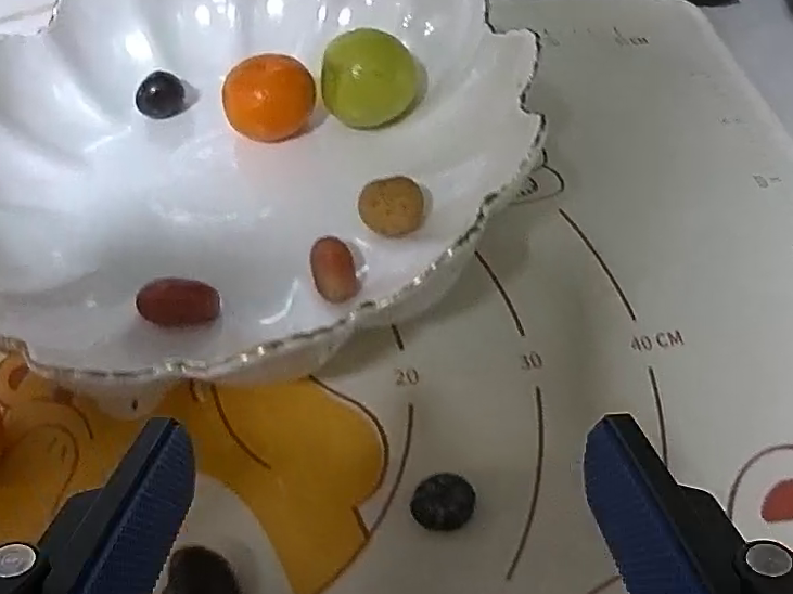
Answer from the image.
**Question:** Moving straight at a fixed speed, which of the small orange near (269, 98) or the dark plum would take the camera more seconds to touch?
**Answer:** the small orange

**Question:** To tow the small orange near (269, 98) toward the nearer side edge of the picture, do you pull it left?
**Answer:** yes

**Question:** A curtain drawn across the picture starting from the left side would cover which first, the blue-black berry or the small orange near (269, 98)?
**Answer:** the small orange

**Question:** Which sits closer to the frame's right border: the dark grape near (161, 94) or the blue-black berry?
**Answer:** the blue-black berry

**Question:** Where should a text box go to avoid covering the dark plum, right or left?
**Answer:** right

